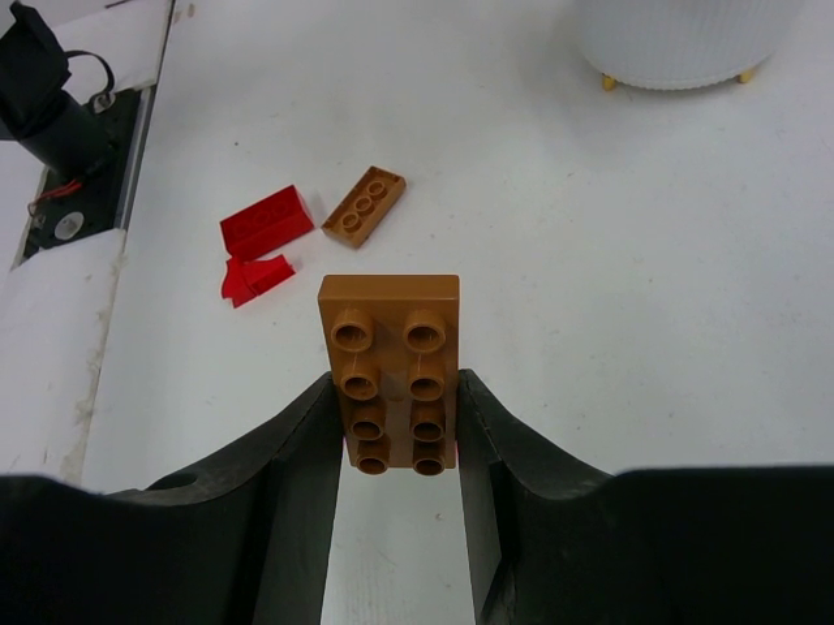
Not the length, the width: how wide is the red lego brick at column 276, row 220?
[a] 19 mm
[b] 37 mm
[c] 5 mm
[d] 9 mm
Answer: b
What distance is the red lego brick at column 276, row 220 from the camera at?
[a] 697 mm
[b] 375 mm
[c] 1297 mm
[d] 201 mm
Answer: b
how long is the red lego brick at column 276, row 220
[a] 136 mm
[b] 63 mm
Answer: b
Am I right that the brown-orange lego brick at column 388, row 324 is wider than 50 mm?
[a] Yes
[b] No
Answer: b
